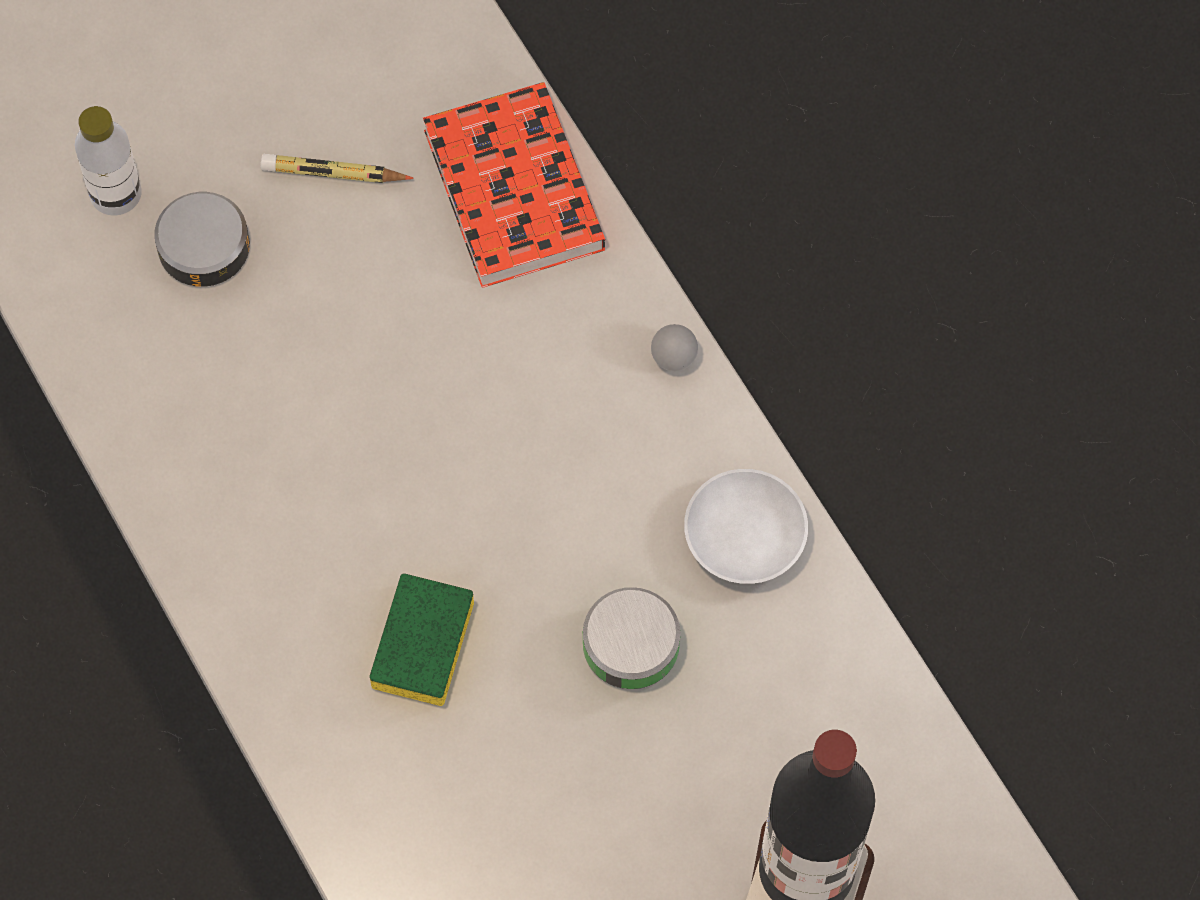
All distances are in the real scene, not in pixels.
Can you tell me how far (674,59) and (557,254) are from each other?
917 millimetres

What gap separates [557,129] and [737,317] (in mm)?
725

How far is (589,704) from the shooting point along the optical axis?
2.742 m

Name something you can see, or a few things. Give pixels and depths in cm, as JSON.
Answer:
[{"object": "bowl", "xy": [746, 526], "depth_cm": 280.5}, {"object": "bottle", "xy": [817, 822], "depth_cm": 228.2}]

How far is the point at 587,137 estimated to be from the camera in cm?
371.7

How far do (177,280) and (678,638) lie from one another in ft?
1.912

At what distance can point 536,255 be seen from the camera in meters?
2.889

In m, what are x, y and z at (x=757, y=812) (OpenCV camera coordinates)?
(0.135, 0.312, 2.704)

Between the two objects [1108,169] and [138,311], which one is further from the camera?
[1108,169]

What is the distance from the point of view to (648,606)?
274.1cm

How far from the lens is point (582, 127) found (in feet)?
12.211

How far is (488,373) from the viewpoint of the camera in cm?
286.8

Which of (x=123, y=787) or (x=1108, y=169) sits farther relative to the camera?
(x=1108, y=169)

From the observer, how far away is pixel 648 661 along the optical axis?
272.1cm

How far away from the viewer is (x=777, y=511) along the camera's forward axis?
280.9 centimetres

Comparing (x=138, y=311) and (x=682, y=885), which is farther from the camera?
(x=138, y=311)

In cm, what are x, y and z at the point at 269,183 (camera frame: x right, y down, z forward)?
(-30.9, -24.9, 294.5)

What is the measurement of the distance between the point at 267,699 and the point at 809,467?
0.984m
